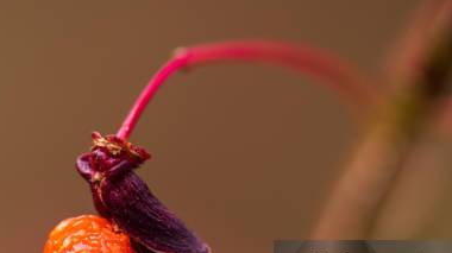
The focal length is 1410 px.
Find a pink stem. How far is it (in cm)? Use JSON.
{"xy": [262, 55], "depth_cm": 9.2}
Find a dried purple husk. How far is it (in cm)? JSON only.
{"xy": [136, 203], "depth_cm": 7.6}
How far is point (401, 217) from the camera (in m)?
0.11
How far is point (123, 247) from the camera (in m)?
0.07
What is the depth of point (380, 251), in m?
0.10
